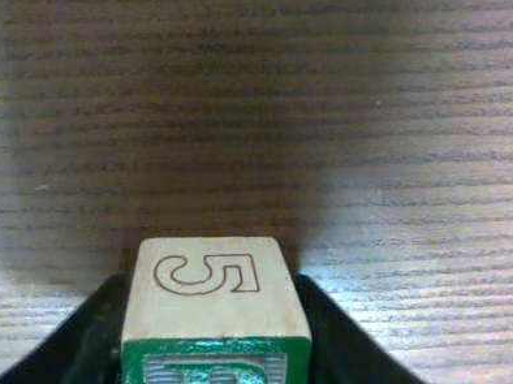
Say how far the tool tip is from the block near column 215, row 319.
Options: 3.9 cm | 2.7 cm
2.7 cm
